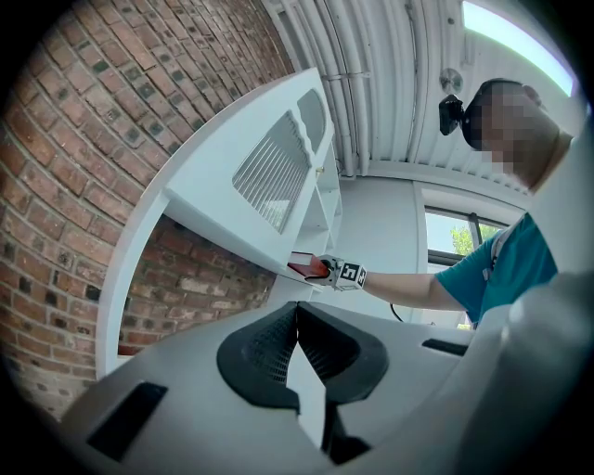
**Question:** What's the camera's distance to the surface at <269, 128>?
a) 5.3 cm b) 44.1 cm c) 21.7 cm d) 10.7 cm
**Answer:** c)

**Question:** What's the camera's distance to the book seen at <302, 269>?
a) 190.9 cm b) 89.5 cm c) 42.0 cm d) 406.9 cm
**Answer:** c)

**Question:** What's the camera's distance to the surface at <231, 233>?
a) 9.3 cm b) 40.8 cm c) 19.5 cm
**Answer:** c)

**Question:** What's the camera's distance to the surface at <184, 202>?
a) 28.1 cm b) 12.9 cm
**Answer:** b)

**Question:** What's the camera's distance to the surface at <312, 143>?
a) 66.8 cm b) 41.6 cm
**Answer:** b)

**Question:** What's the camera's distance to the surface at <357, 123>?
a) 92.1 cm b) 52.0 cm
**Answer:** a)

